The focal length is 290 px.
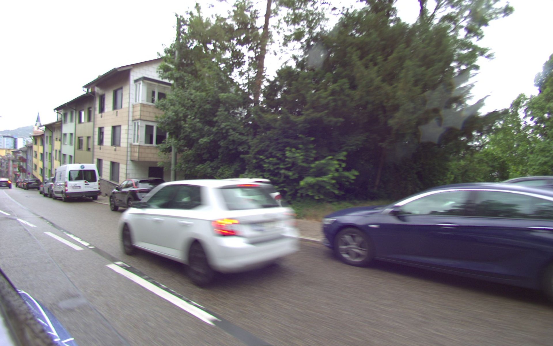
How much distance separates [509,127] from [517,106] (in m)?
0.71

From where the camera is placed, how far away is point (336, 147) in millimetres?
10920

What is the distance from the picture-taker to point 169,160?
67.7 ft

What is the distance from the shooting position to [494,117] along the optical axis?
33.3 ft

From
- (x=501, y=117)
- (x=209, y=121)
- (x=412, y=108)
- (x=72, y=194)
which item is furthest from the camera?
(x=72, y=194)

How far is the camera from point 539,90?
111ft

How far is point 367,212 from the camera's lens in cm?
490

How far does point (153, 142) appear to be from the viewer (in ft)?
65.1

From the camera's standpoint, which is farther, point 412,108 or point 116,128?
point 116,128

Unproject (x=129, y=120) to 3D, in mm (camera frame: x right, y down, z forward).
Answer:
(-9953, -3496, 20076)

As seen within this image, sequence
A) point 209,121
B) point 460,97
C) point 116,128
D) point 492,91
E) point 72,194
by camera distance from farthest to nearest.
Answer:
point 116,128 → point 72,194 → point 209,121 → point 460,97 → point 492,91

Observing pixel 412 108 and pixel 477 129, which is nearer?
pixel 412 108

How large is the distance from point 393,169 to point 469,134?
757cm

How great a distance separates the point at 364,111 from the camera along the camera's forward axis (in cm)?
1058

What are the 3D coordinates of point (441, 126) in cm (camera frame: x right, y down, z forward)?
(643, -168, 1092)

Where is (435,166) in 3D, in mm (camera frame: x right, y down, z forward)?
(10680, -361, 18768)

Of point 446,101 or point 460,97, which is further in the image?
point 460,97

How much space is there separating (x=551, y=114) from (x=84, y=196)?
145ft

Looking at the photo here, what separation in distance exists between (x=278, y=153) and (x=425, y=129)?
559 cm

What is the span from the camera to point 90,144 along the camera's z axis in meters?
28.5

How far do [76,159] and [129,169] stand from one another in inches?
671

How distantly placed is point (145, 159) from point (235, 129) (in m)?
9.77

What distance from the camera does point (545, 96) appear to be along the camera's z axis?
31002mm
